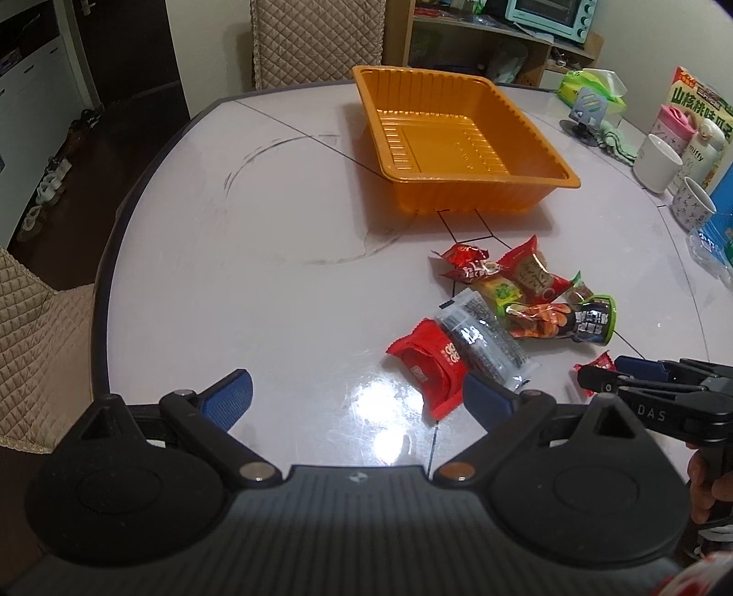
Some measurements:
the black-and-green sausage pack at (x=591, y=321) depth (cm) = 24.1
the empty orange plastic tray at (x=458, y=137) range from camera (cm) = 42.8
camera range to the flat red packet at (x=430, y=366) (cm) = 22.4
pixel (x=436, y=42) vs the grey-black packet at (x=485, y=339) nearer = grey-black packet at (x=485, y=339)
line length the empty orange plastic tray at (x=458, y=137) to the grey-black packet at (x=485, y=339) (cm) = 31.7
